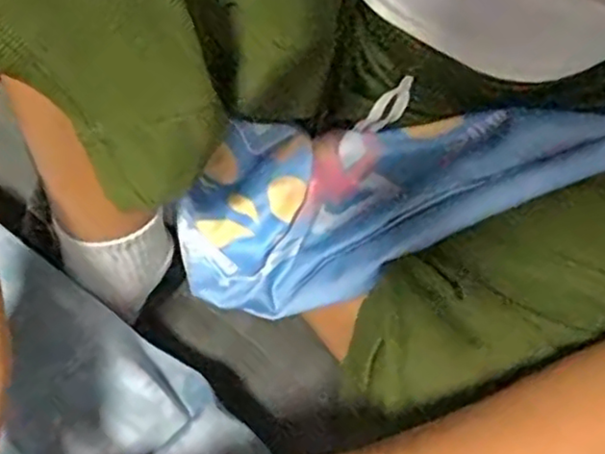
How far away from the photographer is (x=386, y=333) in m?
0.392

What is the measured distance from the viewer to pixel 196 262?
0.473m

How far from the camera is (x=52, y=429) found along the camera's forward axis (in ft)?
1.161

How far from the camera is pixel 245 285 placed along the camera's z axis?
46.2 centimetres

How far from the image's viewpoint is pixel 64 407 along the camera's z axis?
0.362 metres

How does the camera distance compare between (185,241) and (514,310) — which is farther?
(185,241)

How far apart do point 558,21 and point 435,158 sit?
104mm

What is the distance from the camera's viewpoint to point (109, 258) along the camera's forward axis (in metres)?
0.412

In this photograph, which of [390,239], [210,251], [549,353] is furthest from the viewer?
[210,251]

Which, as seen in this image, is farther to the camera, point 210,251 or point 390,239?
point 210,251

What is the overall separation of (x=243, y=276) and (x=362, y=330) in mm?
100

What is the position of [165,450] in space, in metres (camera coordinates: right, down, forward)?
(-0.076, 0.124, 0.352)

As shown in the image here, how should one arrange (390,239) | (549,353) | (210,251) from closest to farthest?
(549,353), (390,239), (210,251)

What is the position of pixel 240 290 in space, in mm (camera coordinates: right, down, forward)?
(-44, 46, 462)

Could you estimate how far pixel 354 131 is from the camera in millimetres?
464

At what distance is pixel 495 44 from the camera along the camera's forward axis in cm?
37.8

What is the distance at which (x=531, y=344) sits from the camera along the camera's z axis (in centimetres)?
35.8

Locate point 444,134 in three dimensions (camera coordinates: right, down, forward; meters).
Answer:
(0.087, -0.057, 0.432)

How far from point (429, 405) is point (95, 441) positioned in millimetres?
187

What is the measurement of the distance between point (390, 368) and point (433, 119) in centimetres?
16.1

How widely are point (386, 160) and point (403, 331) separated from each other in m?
0.124

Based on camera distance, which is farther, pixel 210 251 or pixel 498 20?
pixel 210 251

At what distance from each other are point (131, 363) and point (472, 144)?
248 millimetres
